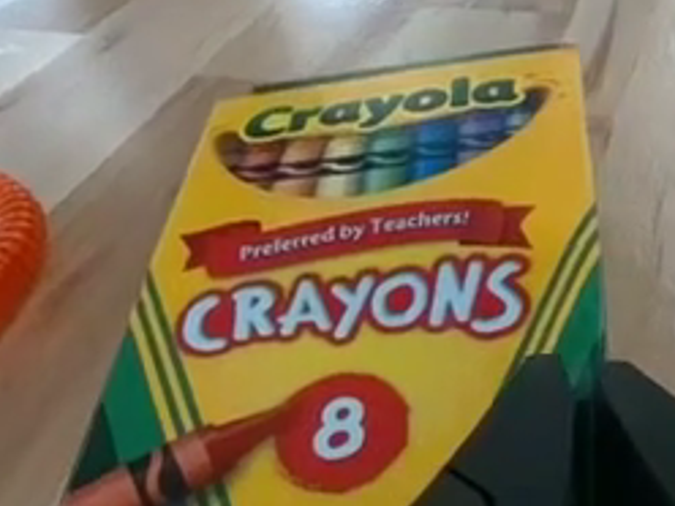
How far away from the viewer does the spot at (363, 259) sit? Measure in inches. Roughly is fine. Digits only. 5
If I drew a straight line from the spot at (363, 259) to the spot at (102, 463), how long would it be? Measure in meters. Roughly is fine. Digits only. 0.04
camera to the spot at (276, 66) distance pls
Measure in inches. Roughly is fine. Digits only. 9
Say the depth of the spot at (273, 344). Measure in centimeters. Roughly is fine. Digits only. 12
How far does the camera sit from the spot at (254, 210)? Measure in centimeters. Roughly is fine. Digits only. 14
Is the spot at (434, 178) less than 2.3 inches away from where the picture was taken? No
